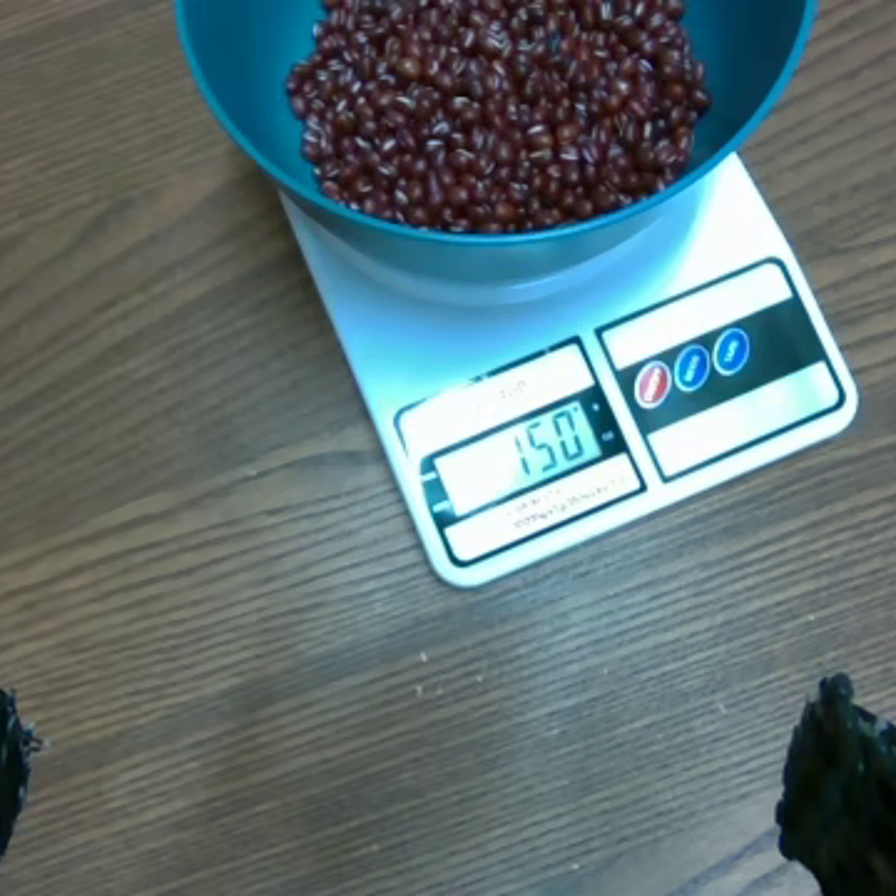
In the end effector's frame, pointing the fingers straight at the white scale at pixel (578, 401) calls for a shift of 0.053 m right and 0.031 m down.
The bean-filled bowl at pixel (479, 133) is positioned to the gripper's right.
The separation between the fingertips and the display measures 0.180 m.
